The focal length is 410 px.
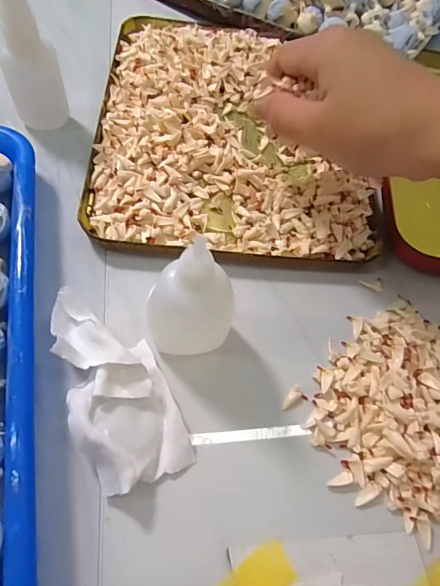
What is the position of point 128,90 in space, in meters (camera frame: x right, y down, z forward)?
(-0.070, -0.154, 0.313)

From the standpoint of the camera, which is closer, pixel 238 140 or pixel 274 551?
pixel 274 551

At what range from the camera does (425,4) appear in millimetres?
389

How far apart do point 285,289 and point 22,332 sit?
15.5 cm

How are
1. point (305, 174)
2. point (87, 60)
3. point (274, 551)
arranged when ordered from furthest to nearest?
point (87, 60) > point (305, 174) > point (274, 551)

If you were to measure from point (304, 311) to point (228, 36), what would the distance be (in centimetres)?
25.3

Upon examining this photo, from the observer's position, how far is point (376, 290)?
272mm

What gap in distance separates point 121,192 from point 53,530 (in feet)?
0.639

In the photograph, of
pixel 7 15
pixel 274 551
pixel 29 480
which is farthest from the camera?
pixel 7 15

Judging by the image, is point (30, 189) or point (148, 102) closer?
point (30, 189)

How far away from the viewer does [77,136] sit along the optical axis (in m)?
0.310

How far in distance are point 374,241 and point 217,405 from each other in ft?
0.514

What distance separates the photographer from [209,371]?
237 millimetres

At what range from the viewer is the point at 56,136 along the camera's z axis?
1.004 feet

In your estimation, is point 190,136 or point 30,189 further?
point 190,136

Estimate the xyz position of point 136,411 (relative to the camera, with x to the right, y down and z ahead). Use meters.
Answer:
(-0.043, 0.061, 0.213)

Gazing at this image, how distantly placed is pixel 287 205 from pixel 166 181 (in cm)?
8.4

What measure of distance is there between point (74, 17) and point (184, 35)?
10.9 centimetres

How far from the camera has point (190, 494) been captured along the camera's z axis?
20.6cm

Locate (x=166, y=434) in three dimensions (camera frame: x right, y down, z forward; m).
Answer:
(-0.028, 0.074, 0.214)

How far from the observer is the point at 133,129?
29.6cm

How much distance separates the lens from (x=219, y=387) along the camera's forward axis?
0.234 m

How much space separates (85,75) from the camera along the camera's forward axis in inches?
13.62
